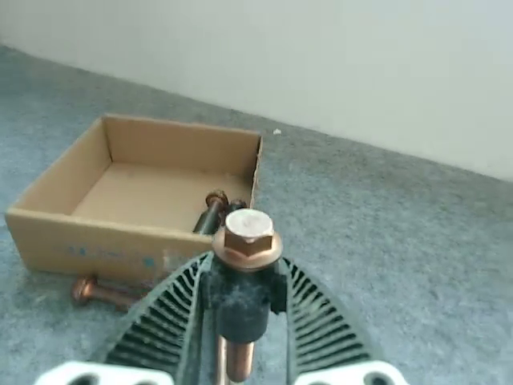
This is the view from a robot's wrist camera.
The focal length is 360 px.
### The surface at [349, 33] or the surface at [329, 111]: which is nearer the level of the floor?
surface at [329, 111]

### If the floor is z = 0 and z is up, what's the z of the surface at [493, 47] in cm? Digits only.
13.5

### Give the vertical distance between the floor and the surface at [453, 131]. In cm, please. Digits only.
4.0

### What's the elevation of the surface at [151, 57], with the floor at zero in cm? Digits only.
4.5

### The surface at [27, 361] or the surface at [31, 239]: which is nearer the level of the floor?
surface at [27, 361]

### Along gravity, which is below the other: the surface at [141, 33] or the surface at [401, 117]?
surface at [401, 117]

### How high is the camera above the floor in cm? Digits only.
21.4

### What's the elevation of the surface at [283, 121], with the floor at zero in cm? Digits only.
0.0

